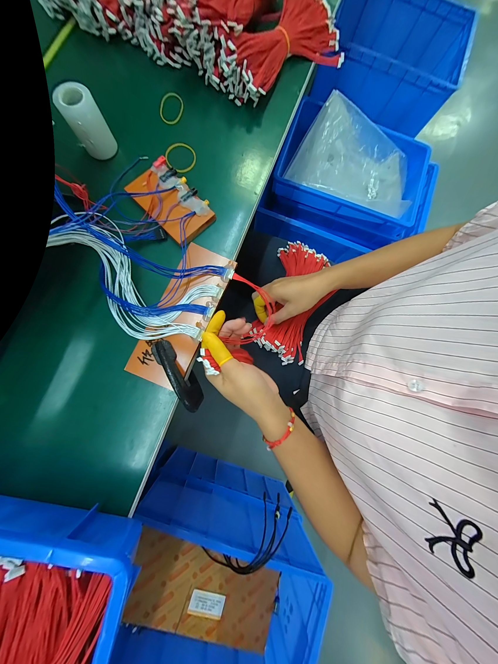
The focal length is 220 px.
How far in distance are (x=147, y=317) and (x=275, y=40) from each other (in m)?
0.481

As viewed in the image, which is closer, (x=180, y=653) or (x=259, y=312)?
(x=259, y=312)

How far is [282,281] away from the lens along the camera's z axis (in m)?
0.384

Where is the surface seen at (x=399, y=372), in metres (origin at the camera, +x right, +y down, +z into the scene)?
(0.159, 0.042, 0.227)

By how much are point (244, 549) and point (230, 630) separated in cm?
32.5

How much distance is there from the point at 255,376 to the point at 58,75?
651 mm

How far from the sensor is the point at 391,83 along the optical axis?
78.6 cm

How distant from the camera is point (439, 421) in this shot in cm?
19.3

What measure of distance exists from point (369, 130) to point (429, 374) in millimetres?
787

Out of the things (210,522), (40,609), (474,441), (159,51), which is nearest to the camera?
(474,441)

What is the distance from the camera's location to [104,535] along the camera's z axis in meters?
0.221

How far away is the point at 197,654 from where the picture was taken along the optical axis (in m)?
0.602

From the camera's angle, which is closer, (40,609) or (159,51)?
(40,609)

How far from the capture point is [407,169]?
0.694 metres

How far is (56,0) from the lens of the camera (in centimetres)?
34.0

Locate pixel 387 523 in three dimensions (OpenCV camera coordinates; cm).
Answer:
(13.2, 18.2, 20.6)

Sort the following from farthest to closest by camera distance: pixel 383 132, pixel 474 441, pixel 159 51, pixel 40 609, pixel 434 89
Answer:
pixel 434 89
pixel 383 132
pixel 159 51
pixel 40 609
pixel 474 441

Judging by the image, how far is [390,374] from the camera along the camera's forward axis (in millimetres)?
232

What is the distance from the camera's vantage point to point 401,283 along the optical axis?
284 millimetres

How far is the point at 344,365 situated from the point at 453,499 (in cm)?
15.1

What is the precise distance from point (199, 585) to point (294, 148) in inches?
55.36

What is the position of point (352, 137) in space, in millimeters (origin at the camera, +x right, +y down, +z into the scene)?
(304, -572, 635)

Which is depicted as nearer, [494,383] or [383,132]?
[494,383]
